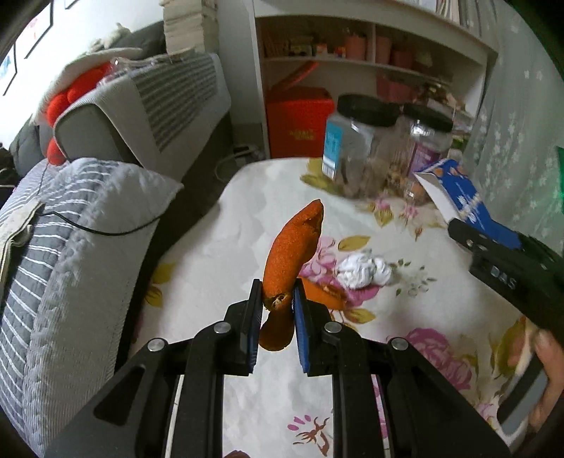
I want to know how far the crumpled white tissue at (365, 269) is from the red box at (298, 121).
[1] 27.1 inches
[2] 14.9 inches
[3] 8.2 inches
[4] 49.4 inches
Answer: 1
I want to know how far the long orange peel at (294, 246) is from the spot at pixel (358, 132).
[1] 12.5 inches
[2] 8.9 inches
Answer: 2
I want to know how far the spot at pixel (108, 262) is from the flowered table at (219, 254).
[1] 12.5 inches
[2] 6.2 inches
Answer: 2
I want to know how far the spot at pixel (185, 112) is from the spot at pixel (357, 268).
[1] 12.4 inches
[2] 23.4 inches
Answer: 2
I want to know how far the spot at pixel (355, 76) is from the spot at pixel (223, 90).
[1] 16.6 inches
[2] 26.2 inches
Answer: 2
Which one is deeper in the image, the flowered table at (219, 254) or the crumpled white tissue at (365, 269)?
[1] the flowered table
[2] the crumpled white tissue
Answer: 1
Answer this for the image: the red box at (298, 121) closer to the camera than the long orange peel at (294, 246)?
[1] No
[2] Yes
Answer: 1
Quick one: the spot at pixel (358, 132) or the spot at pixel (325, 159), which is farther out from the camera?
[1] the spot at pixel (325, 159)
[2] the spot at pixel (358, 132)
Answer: 1
